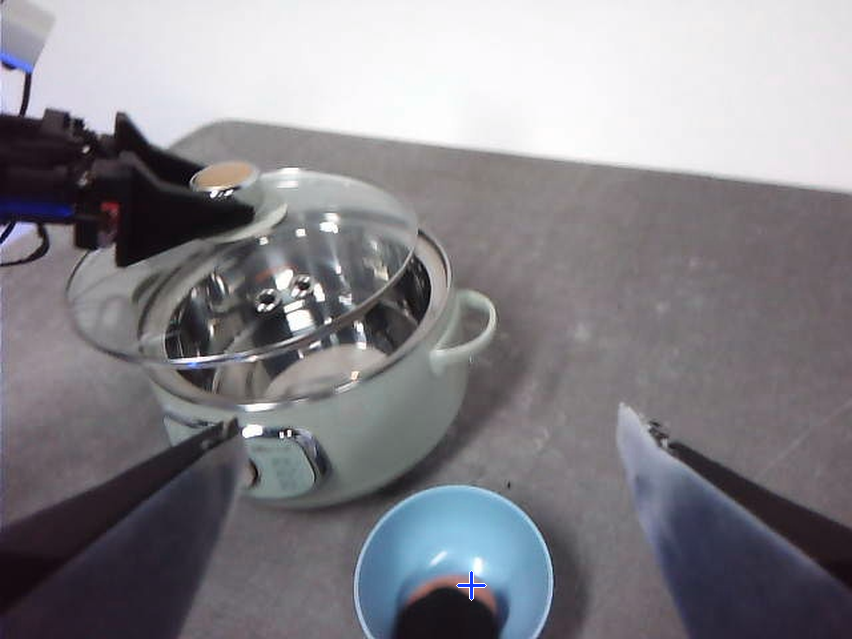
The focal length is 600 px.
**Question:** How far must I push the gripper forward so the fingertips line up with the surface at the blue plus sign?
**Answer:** 190 mm.

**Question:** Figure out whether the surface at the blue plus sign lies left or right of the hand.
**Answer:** Right.

